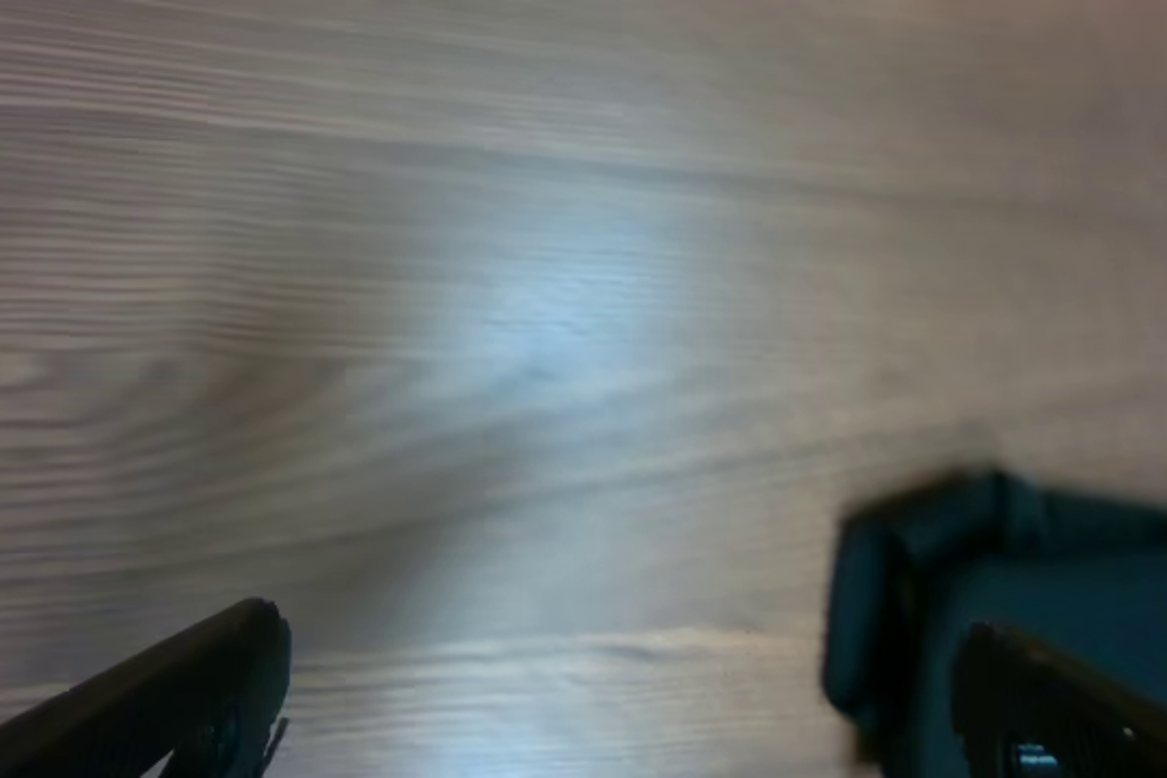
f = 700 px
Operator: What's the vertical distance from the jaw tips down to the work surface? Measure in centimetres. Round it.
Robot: 21
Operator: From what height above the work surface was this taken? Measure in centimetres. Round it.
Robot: 30
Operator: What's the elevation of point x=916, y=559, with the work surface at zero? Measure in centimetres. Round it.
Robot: 3
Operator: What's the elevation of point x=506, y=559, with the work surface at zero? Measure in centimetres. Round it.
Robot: 0
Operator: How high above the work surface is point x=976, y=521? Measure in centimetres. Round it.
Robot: 3
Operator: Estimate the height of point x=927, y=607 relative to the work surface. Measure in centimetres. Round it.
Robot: 3
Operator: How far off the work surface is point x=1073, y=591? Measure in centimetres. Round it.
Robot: 5
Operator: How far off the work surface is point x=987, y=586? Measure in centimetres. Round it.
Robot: 5
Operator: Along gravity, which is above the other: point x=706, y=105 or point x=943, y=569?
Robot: point x=943, y=569
